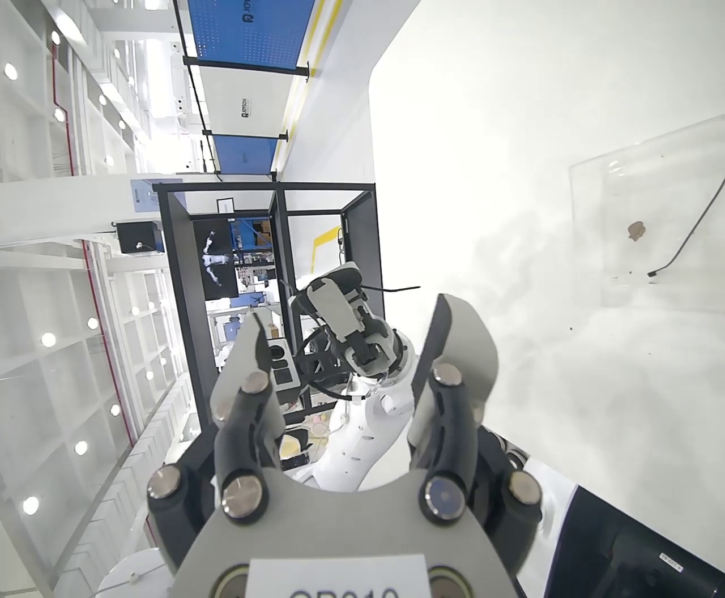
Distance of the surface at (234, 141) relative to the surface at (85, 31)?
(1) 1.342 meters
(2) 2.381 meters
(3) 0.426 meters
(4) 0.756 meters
(2)

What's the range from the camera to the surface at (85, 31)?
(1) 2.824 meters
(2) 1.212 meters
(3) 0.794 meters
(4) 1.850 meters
(1)

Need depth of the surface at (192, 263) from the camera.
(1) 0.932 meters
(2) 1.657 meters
(1)

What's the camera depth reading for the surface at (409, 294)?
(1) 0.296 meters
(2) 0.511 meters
(2)

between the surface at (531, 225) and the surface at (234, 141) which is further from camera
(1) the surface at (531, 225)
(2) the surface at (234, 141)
(2)

